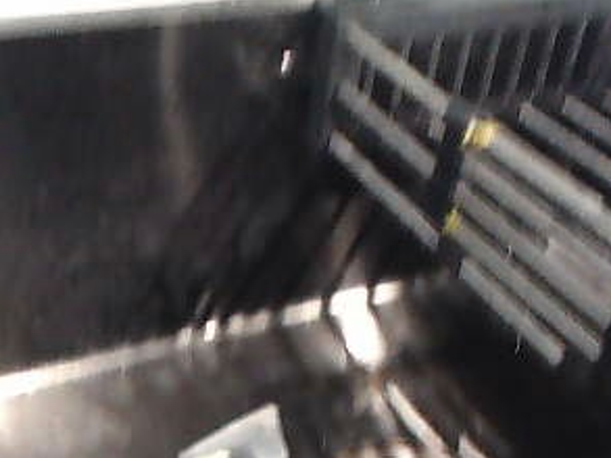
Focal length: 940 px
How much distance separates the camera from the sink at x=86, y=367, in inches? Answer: 21.0
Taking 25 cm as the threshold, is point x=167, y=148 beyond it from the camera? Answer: yes
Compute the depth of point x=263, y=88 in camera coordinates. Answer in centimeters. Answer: 49.0
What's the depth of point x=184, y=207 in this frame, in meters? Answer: 0.507
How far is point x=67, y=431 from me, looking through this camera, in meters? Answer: 0.503
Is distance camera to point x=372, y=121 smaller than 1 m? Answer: yes
